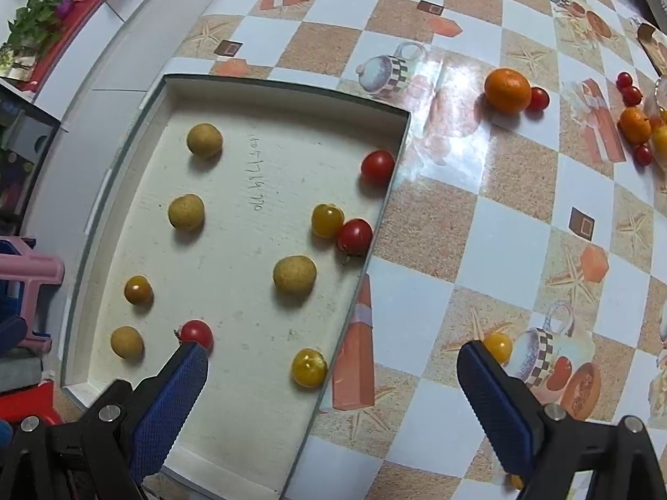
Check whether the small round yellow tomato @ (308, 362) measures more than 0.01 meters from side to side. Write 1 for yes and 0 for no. 1
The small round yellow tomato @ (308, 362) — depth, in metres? 0.189 meters
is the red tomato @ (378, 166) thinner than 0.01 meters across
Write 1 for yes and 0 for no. 0
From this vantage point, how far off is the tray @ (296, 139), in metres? 0.226 meters
